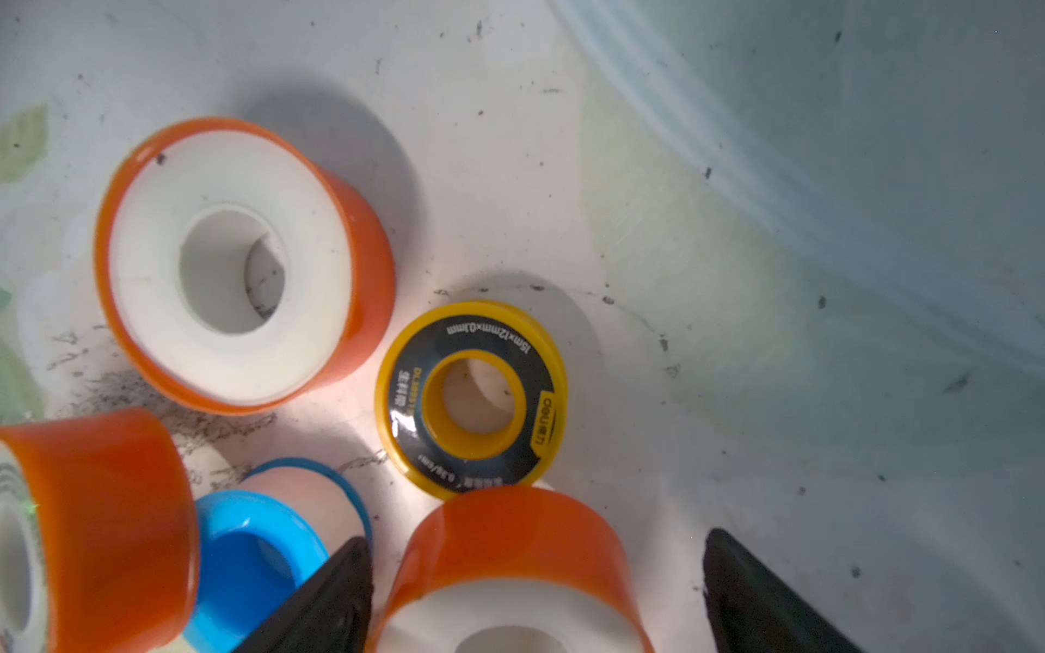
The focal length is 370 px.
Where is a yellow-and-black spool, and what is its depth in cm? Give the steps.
Pixel: (452, 461)
Edges: (376, 414), (566, 381)
Span in the image = sqrt((566 - 376)**2 + (414 - 381)**2) = 193 px
True span ~ 5.6 cm
Depth = focal length * true span / span in the image = 370 * 5.6 / 193 = 10.7 cm
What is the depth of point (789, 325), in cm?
11.4
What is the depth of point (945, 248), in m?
0.11
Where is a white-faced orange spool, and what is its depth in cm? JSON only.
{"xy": [215, 189], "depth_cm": 9.7}
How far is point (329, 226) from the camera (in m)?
0.10
